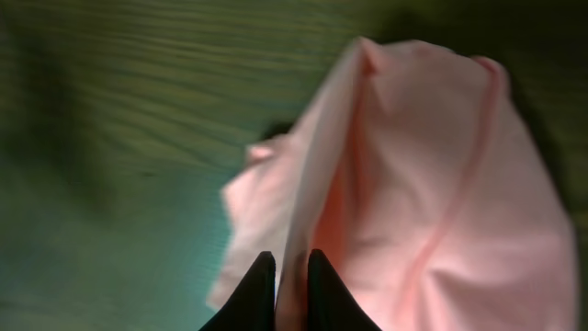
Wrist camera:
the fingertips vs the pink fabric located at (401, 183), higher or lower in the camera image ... lower
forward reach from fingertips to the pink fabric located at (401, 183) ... 0.069 m
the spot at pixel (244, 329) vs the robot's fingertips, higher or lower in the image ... lower
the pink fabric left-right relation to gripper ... right
